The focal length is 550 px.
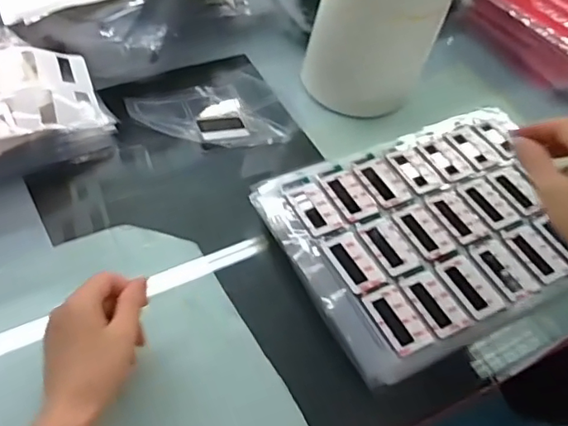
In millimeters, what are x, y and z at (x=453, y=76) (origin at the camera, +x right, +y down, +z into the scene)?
(238, -201, 837)

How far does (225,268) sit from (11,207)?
223 millimetres

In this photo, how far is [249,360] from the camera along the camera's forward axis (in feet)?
1.623

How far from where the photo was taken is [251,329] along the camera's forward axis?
50.4 cm

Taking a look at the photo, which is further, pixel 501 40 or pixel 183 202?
pixel 501 40

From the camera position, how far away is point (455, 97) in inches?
33.25

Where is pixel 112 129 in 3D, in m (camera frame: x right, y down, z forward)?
(-0.186, -0.090, 0.566)

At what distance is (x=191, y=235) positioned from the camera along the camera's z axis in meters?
0.592

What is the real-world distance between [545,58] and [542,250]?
324 millimetres

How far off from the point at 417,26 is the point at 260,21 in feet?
0.733

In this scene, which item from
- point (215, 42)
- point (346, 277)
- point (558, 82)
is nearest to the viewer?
point (346, 277)

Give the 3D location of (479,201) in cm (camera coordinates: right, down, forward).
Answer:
(18.4, -1.4, 57.6)

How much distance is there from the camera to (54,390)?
14.65 inches

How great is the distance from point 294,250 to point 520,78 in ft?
1.504

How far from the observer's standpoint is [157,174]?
615 mm

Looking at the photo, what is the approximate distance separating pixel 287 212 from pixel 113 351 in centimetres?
20.6

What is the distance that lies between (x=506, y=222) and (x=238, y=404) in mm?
305

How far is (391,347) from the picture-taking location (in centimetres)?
46.9

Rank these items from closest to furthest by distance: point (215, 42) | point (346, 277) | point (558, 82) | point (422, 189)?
point (346, 277) < point (422, 189) < point (215, 42) < point (558, 82)

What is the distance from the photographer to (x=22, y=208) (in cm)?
52.1

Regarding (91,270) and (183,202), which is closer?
(91,270)

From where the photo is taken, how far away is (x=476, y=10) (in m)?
0.797

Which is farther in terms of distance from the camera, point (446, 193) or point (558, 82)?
point (558, 82)
